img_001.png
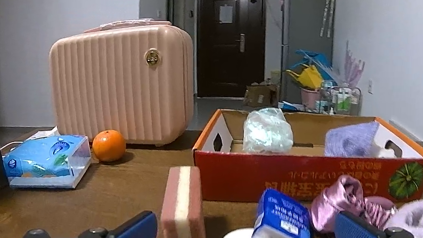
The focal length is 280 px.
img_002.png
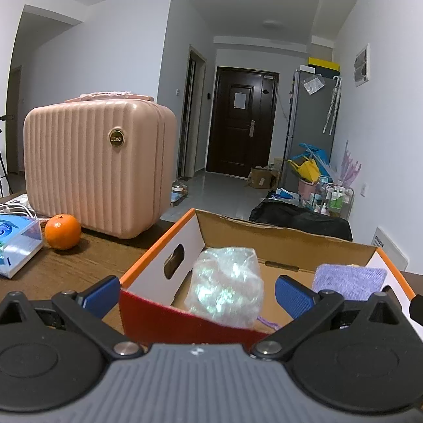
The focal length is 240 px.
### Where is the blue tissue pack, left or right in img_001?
right

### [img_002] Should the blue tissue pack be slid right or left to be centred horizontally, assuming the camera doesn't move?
right

